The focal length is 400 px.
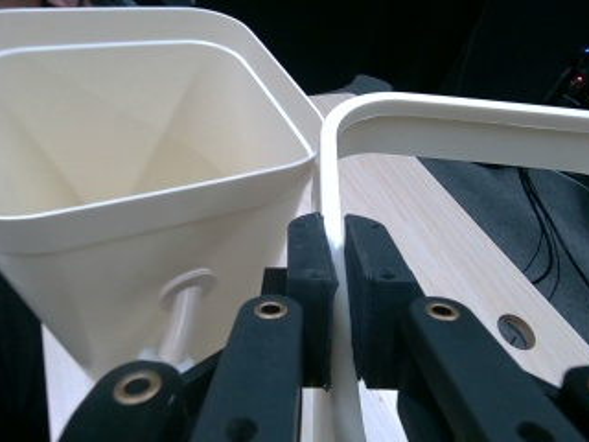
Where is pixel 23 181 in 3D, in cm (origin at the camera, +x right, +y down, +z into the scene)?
(-17.3, -2.5, 25.5)

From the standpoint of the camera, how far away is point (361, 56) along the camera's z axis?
5.859ft

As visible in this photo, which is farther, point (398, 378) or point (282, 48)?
point (282, 48)

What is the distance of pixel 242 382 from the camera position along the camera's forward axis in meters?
0.06

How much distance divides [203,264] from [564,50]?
5.740 ft

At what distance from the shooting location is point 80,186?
311 mm

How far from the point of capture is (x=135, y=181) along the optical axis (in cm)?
33.6

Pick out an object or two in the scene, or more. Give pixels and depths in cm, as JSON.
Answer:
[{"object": "cream square bin", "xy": [105, 185], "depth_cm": 32.5}]

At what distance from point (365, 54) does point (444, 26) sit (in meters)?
0.35

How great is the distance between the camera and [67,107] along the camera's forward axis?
0.27 meters

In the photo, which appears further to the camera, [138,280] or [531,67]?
[531,67]

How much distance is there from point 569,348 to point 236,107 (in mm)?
510

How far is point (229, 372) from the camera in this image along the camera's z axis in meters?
0.06

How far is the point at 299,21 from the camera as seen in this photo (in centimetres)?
151.9

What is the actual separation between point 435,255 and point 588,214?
1612mm

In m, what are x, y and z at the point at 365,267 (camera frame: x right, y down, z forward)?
(0.014, 0.009, 0.079)

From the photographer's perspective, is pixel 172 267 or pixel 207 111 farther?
pixel 207 111

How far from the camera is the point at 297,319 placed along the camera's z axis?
6.9 cm
